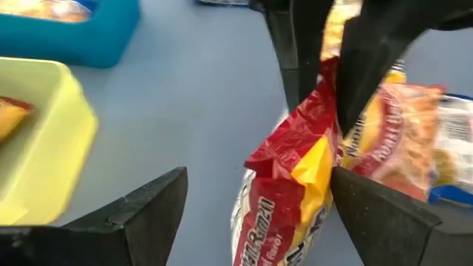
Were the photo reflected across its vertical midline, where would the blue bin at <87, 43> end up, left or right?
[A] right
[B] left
[A]
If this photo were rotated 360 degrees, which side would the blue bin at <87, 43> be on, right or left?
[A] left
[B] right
[A]
